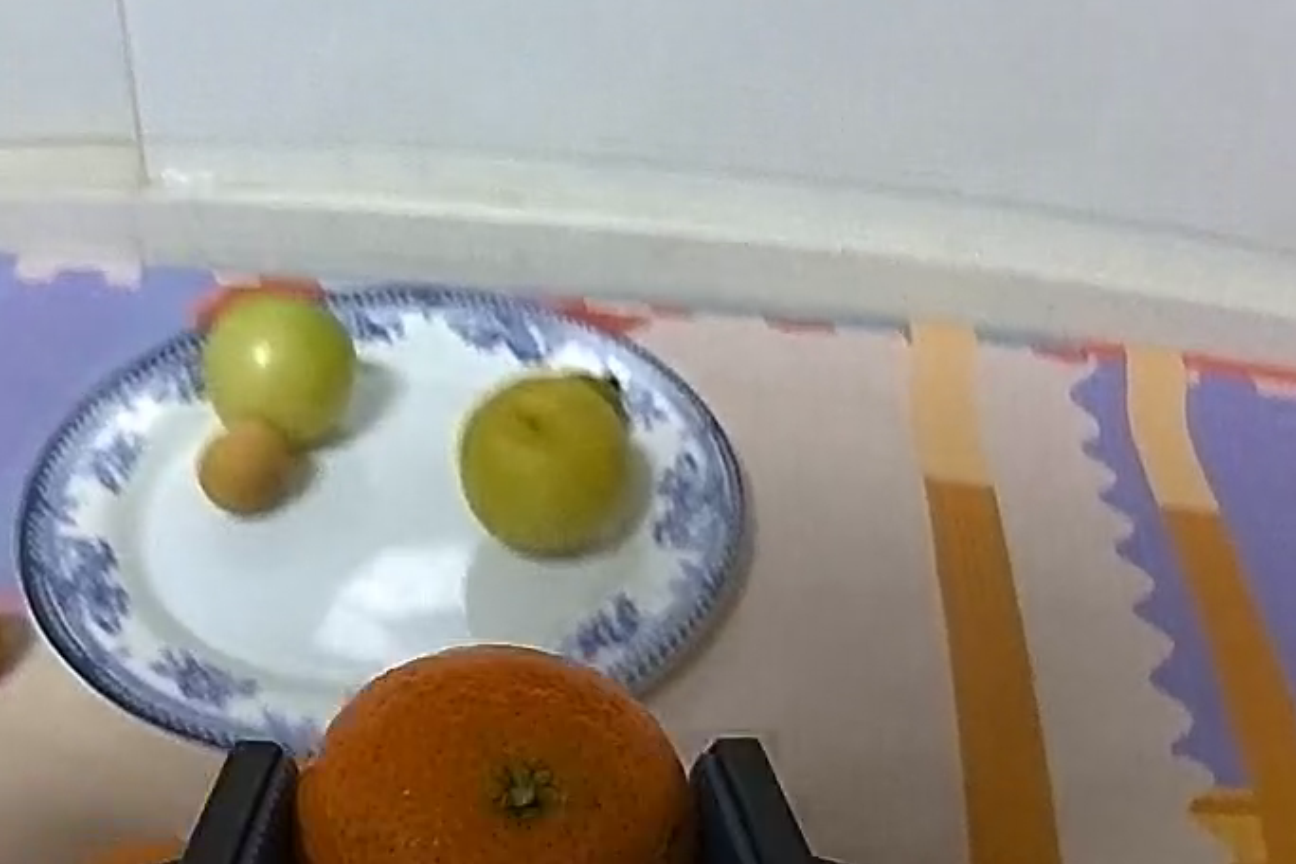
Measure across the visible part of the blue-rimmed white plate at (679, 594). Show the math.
Real span ≈ 21.9 cm
Edges: (21, 575), (734, 452)
Apparent span = √((734 - 21)² + (575 - 452)²) = 724 px
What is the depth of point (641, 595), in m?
0.316
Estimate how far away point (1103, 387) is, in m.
0.396
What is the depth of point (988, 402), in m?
0.395
